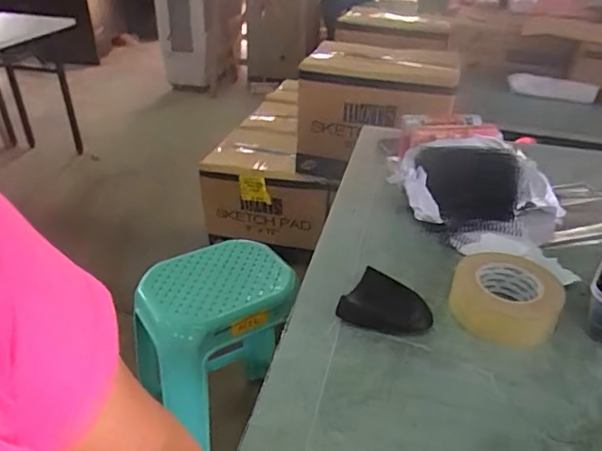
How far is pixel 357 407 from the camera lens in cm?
53.8

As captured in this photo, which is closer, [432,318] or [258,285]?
[432,318]

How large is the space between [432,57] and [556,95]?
64.1cm

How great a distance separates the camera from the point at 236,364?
1.525m

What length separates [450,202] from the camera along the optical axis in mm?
888

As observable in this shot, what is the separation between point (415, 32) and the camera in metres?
2.502

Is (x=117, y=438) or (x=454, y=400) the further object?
(x=454, y=400)

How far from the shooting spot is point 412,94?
5.447 feet

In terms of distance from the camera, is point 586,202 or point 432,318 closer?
point 432,318

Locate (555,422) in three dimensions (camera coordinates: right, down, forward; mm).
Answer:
(266, 206, 538)

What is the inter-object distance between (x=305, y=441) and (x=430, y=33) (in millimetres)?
2266

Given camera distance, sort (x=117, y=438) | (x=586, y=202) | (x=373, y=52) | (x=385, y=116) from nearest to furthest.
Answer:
(x=117, y=438), (x=586, y=202), (x=385, y=116), (x=373, y=52)

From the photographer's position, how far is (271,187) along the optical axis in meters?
1.888

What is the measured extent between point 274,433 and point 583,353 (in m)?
0.391

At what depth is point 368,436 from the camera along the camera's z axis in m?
0.512

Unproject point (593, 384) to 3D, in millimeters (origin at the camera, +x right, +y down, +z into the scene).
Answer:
(327, 178, 575)

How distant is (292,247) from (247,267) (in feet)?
2.524

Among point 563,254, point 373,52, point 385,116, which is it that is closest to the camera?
point 563,254

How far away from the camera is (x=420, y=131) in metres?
0.985

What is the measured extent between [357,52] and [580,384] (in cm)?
165.3

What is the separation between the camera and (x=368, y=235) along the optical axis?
871mm

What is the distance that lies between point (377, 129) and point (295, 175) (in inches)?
23.73

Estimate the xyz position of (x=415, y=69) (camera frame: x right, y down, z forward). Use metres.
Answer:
(0.407, -0.555, 1.826)
